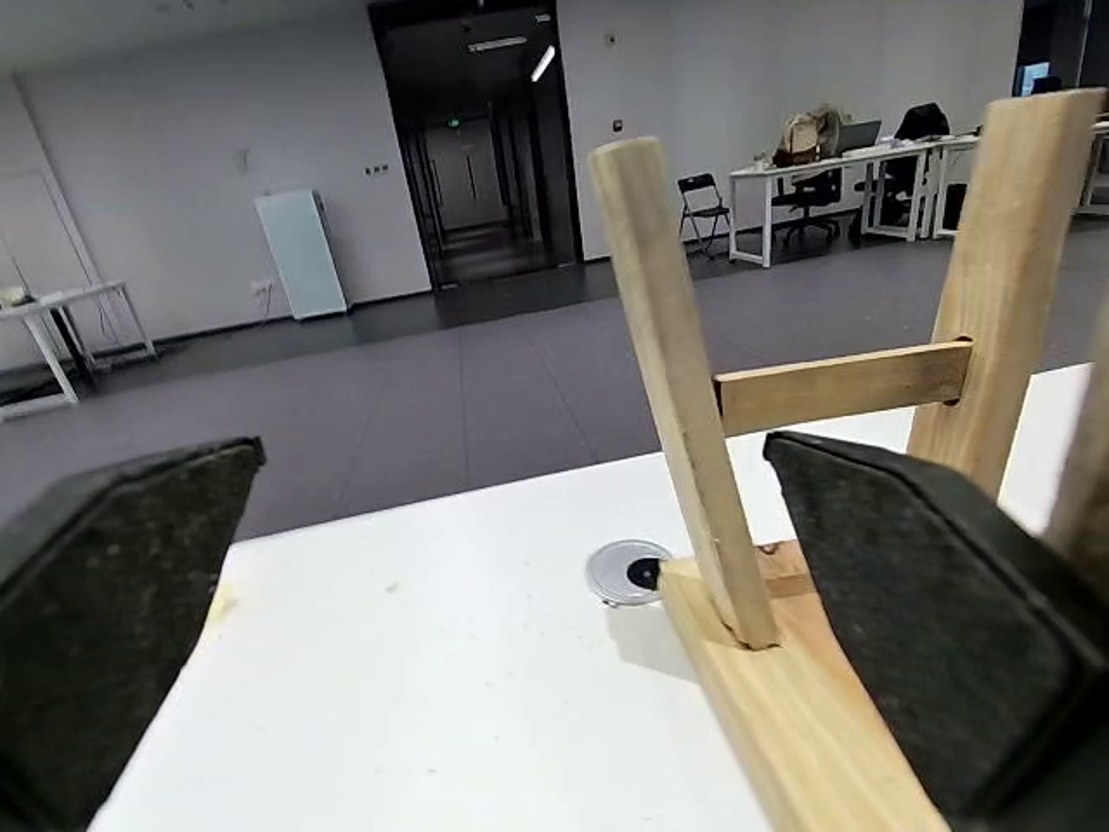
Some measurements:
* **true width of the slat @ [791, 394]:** 24 mm
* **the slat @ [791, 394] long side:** 100 mm
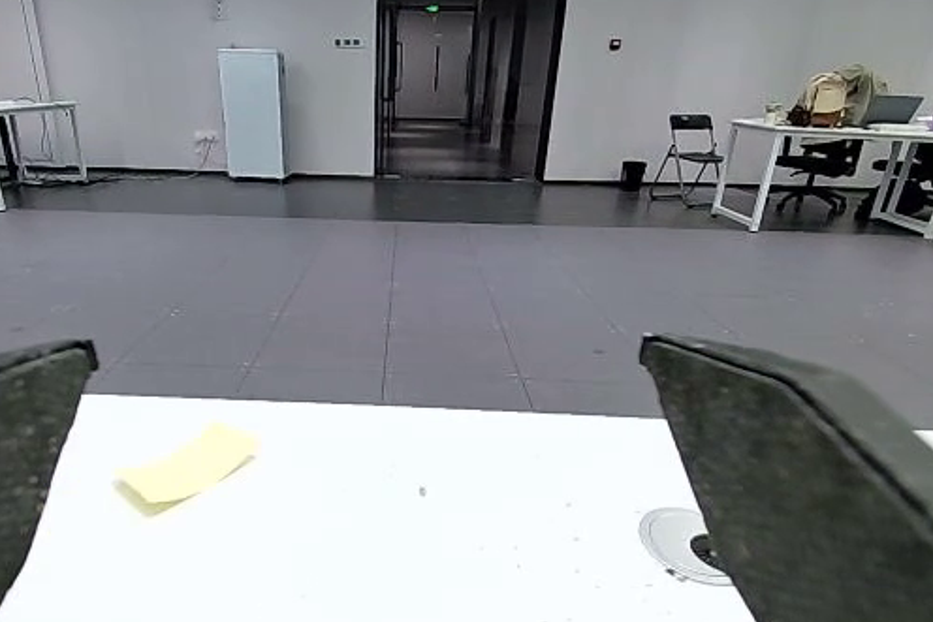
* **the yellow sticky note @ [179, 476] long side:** 84 mm
